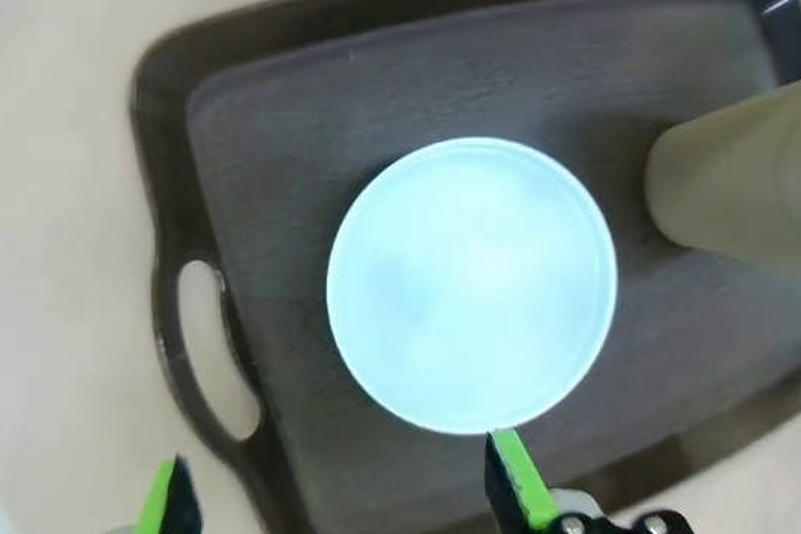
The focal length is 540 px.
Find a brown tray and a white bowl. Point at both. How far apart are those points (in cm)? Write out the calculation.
Brown tray: pixel (270, 107), depth ≈ 24.3 cm
White bowl: pixel (470, 282), depth ≈ 22.9 cm
Gap in the image plane ≈ 12.1 cm
Depth gap = 24.3 − 22.9 = 1.4 cm
Total distance = √(gap in the image plane² + depth gap²) = √(12.1² + 1.4²) = 12.2 cm
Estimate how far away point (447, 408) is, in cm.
21.0
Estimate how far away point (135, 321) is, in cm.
24.7
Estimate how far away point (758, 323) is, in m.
0.28
